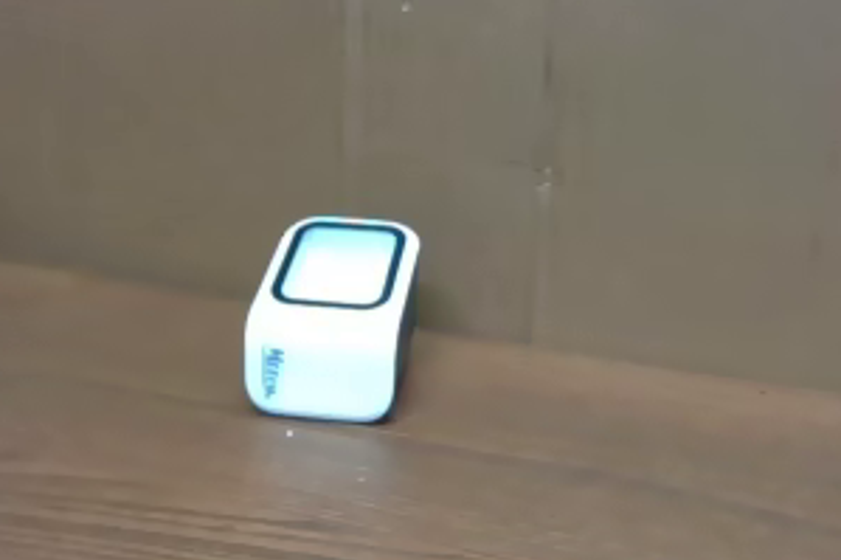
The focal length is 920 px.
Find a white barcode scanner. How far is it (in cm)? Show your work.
Pixel: (330, 325)
Edges: (252, 312), (412, 325)
Size in the image = sqrt((412 - 252)^2 + (325 - 312)^2) = 161 px
Actual size: about 9.2 cm
Depth = focal length * actual size / size in the image = 920 * 9.2 / 161 = 52.6 cm
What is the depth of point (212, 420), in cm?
53.3
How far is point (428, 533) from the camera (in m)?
0.436
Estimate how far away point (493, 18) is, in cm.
57.3
